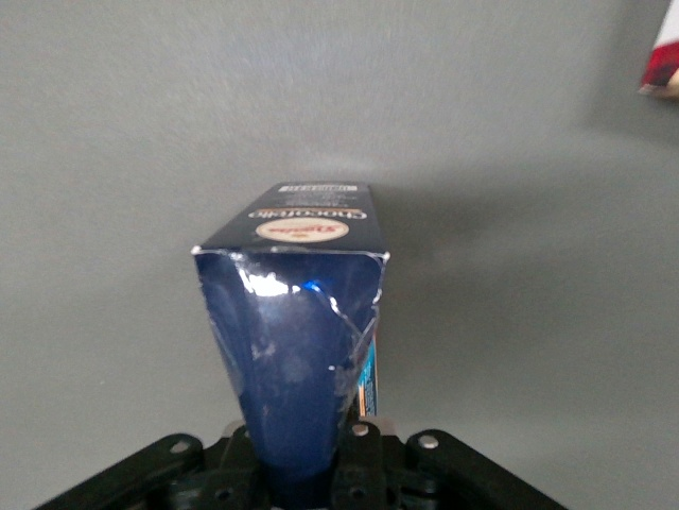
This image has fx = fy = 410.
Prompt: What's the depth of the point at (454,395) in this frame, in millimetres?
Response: 283 millimetres.

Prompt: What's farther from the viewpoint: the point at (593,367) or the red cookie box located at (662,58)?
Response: The point at (593,367).

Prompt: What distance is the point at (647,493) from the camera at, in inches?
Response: 12.1 inches.

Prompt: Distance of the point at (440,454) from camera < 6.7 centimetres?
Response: No.

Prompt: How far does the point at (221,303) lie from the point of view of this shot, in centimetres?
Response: 8.4 centimetres.

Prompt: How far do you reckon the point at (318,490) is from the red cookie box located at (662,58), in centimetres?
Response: 23.4 centimetres.

